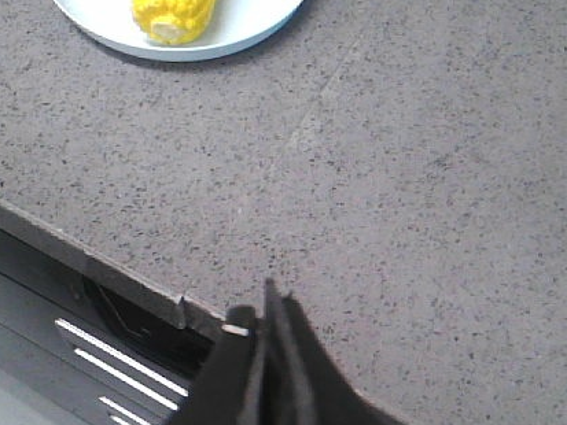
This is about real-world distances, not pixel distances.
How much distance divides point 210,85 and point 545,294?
0.726 ft

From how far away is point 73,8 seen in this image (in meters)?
0.424

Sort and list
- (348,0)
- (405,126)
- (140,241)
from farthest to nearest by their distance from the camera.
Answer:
(348,0), (405,126), (140,241)

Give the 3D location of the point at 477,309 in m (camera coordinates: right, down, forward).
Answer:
(0.097, 0.048, 0.348)

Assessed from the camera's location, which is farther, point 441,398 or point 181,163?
point 181,163

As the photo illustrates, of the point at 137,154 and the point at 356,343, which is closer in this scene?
the point at 356,343

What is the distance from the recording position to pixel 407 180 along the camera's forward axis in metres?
0.385

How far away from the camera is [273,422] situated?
0.318 ft

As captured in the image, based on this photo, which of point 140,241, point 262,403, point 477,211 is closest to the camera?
point 262,403

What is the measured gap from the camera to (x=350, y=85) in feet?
1.375

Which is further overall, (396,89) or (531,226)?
(396,89)

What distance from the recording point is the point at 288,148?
390 mm

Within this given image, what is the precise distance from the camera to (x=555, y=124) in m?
0.413

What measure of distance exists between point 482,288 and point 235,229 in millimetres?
131

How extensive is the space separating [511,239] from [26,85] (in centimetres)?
29.3

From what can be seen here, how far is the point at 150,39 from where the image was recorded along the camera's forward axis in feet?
1.378

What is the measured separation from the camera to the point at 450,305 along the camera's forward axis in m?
0.348

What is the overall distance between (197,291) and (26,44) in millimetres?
204

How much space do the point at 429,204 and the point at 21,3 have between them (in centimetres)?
29.4

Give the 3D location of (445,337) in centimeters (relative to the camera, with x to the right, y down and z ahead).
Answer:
(7.9, 6.1, 33.9)

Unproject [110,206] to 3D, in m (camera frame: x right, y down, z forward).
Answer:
(-0.094, -0.003, 0.362)

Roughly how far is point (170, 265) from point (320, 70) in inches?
6.36

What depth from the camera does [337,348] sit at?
33.2 centimetres
